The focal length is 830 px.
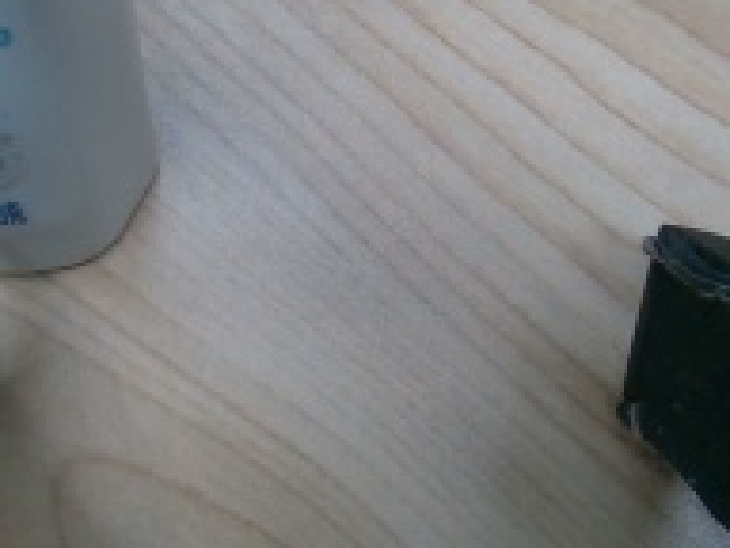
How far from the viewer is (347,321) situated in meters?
0.107

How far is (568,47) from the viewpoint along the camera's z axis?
0.434 feet

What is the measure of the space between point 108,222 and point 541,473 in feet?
0.198

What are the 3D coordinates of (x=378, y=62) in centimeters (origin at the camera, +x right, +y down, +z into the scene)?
(0.2, -3.2, 12.6)

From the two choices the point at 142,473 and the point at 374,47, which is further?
the point at 374,47

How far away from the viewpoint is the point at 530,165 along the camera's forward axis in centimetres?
12.2

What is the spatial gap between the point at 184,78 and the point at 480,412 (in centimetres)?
6.3

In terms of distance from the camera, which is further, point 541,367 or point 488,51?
point 488,51

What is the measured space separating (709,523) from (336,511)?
43 mm

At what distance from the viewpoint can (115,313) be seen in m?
0.103

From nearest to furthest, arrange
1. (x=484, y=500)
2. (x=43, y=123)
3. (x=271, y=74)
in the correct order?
(x=43, y=123)
(x=484, y=500)
(x=271, y=74)

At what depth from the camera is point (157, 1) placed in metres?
0.126

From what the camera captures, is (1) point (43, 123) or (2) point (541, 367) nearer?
(1) point (43, 123)

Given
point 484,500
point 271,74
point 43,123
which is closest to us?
point 43,123

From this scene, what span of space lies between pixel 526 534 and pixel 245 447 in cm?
3.3

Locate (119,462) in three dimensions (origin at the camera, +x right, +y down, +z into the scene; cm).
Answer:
(-2.9, 2.2, 9.5)

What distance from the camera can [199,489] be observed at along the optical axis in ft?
0.314

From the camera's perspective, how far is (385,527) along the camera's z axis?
97 millimetres

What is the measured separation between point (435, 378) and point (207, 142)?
0.045 metres

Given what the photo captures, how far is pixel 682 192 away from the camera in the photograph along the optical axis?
0.404 ft

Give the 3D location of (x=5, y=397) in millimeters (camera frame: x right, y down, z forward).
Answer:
(-44, 15, 96)

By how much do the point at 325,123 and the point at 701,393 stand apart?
6.1cm

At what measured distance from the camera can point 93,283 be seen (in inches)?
4.11
